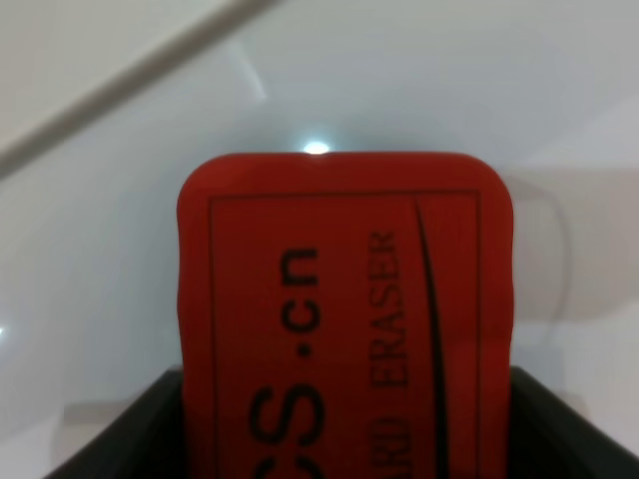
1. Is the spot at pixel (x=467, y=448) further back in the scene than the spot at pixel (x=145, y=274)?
Nope
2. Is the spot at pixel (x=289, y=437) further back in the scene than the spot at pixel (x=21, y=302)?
Nope
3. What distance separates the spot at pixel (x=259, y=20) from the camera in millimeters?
111 mm
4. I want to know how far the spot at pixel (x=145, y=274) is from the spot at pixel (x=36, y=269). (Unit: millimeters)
20 mm
